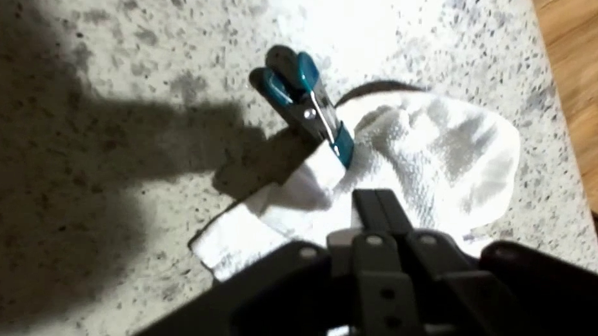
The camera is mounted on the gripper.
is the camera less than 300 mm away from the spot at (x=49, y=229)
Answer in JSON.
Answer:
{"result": true}
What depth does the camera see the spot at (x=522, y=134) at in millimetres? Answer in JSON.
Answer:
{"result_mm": 266}
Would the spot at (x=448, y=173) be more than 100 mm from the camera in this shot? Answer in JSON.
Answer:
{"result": true}
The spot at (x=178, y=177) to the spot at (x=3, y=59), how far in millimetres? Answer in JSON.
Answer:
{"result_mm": 85}
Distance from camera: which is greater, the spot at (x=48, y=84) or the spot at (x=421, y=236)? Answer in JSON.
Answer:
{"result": "spot at (x=48, y=84)"}
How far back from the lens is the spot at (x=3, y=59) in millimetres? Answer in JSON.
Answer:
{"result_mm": 182}
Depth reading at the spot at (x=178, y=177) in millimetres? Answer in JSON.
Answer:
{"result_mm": 220}
